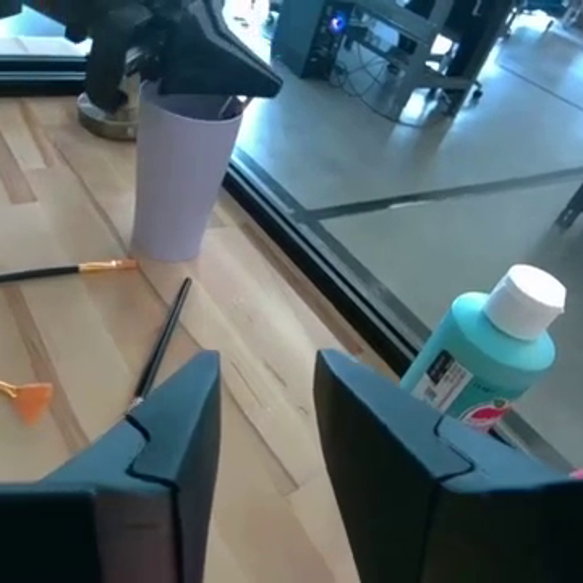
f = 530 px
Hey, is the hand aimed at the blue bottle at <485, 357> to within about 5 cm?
No.
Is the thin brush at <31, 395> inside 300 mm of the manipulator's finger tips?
Yes.
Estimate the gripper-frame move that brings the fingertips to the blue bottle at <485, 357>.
Right 10.3 cm, down 5.6 cm and forward 11.1 cm.
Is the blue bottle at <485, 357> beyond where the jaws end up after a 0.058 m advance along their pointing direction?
Yes.
